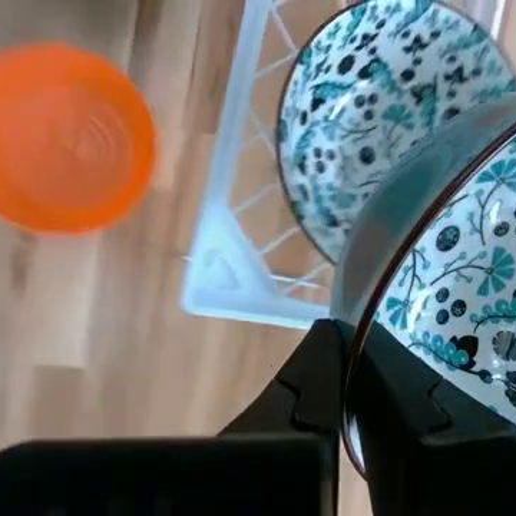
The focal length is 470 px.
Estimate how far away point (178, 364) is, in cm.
37.9
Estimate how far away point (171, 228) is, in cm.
36.6
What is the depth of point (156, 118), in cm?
35.3
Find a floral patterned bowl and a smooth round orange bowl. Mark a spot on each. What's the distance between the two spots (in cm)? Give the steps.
Floral patterned bowl: pixel (399, 63), depth ≈ 21.3 cm
Smooth round orange bowl: pixel (52, 128), depth ≈ 32.8 cm
Gap in the image plane ≈ 22.2 cm
Depth gap = 32.8 - 21.3 = 11.5 cm
Total distance = sqrt(gap in the image plane^2 + depth gap^2) = sqrt(22.2^2 + 11.5^2) = 25.0 cm
